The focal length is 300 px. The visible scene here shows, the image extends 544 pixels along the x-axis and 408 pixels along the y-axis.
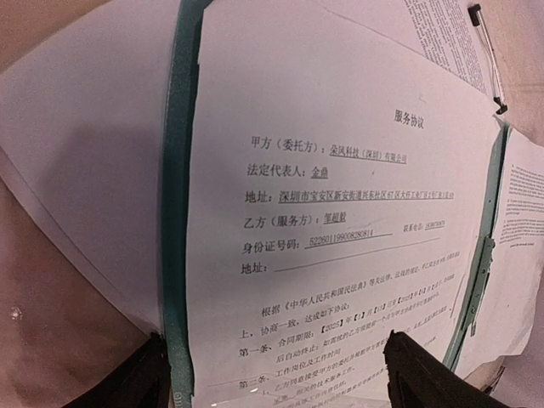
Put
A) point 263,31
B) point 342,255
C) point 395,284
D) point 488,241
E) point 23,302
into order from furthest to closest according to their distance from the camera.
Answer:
point 488,241 → point 395,284 → point 342,255 → point 263,31 → point 23,302

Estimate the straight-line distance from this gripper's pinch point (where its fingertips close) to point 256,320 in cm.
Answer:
2.3

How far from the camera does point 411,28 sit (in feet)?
0.467

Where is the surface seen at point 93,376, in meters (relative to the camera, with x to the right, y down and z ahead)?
(-0.067, 0.064, 0.085)

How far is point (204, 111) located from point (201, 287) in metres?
0.061

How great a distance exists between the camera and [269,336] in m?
0.120

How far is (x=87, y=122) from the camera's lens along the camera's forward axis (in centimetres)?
7.7

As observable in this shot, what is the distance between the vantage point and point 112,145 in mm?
82

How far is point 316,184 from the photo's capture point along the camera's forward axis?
12.1 cm

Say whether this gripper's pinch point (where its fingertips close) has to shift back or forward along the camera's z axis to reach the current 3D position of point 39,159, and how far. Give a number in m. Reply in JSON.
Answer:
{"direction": "back", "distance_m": 0.023}

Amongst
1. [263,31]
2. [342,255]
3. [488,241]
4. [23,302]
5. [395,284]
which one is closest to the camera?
[23,302]

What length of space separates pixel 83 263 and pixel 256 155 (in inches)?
2.74

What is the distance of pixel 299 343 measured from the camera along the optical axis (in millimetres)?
129

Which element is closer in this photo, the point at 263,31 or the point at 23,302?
the point at 23,302

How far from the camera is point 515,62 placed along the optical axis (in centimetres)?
26.1

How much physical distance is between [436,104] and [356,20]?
75 mm

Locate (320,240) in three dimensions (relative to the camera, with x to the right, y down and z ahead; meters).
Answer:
(0.020, 0.015, 0.126)

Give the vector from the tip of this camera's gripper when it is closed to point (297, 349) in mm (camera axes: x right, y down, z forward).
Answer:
(10, 17, 35)

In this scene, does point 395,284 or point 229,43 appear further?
point 395,284

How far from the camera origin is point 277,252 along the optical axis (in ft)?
0.382

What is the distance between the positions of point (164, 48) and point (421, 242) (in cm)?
16.5

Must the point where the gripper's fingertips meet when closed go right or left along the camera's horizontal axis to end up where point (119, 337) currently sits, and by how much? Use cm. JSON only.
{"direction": "left", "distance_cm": 5.5}

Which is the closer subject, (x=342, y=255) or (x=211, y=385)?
(x=211, y=385)

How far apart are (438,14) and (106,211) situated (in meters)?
0.223

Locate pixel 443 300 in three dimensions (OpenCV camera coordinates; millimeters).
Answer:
(132, 74, 200)

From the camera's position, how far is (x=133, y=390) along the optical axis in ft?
0.221

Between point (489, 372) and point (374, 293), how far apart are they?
52.3 cm
